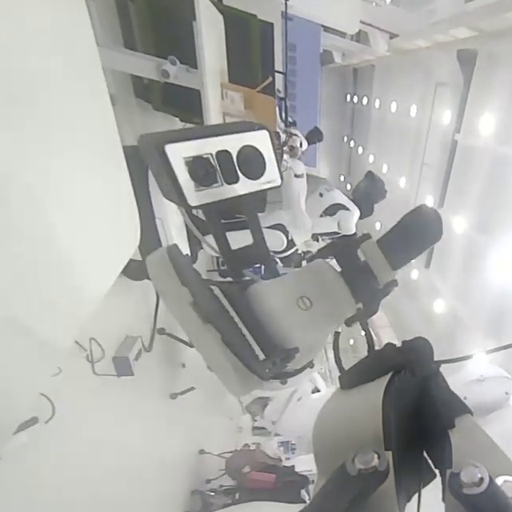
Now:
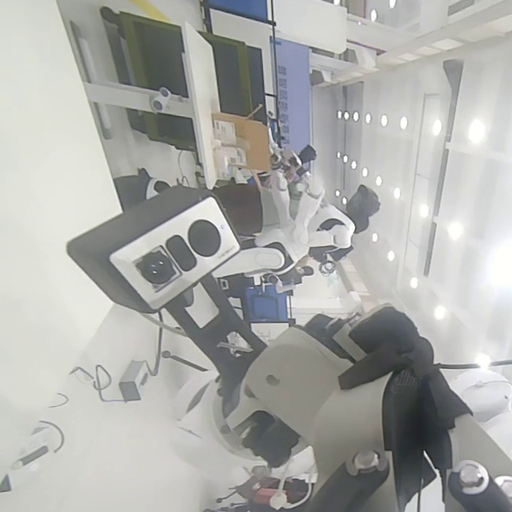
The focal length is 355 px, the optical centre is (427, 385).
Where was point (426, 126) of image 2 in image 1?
[436, 116]
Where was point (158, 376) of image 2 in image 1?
[152, 352]
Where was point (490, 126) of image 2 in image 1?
[500, 119]
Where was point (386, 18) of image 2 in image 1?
[401, 0]
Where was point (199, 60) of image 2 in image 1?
[210, 29]
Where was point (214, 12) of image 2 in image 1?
out of view
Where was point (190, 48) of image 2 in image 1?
[202, 16]
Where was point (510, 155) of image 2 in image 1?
out of view
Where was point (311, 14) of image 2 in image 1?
out of view
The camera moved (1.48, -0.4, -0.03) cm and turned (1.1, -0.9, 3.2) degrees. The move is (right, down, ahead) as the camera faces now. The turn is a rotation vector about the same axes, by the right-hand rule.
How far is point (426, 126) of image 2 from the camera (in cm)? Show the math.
In image 1: (436, 116)
Lens distortion: small
Corrected for the turn = (436, 116) rotated by (-1.1, 0.9, -3.2) degrees = (427, 126)
Disparity in x = 427 - 426 = 1 px, too small to triangulate
Depth ≈ 576.9 cm
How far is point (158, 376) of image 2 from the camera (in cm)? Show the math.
In image 1: (152, 352)
Lens distortion: small
Corrected for the turn = (152, 352) rotated by (-1.1, 0.9, -3.2) degrees = (160, 374)
Disparity in x = 160 - 158 = 2 px, too small to triangulate
Depth ≈ 240.5 cm
